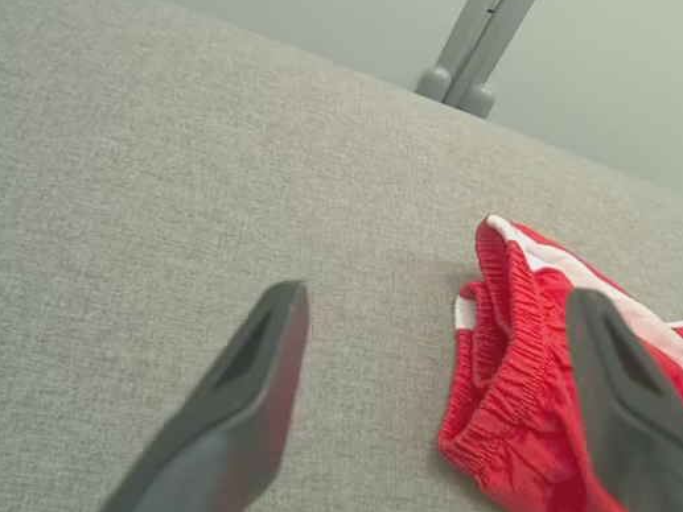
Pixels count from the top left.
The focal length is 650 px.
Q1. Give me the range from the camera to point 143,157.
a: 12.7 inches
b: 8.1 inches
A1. a

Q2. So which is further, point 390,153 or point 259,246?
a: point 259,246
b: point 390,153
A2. b

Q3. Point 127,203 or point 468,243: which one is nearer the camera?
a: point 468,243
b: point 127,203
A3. b

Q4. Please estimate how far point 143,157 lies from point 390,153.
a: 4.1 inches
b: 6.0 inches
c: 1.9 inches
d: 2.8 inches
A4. b

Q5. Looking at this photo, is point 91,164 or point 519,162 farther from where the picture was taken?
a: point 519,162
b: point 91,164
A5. a

